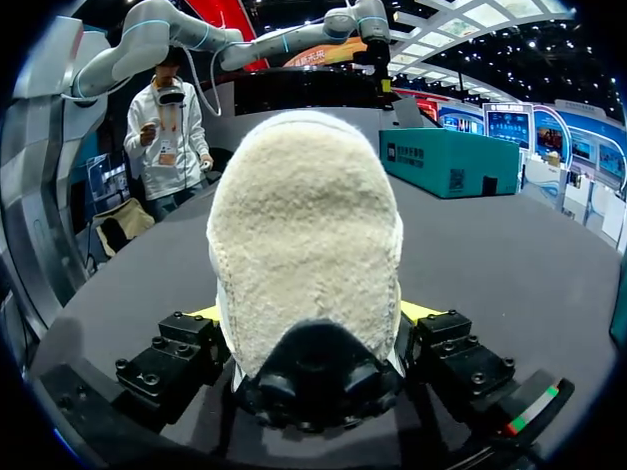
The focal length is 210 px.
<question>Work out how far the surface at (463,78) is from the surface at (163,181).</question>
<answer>approx. 7.165 metres</answer>
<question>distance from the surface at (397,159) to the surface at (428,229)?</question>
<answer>approx. 0.358 metres</answer>
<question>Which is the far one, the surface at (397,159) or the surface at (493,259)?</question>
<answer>the surface at (397,159)</answer>
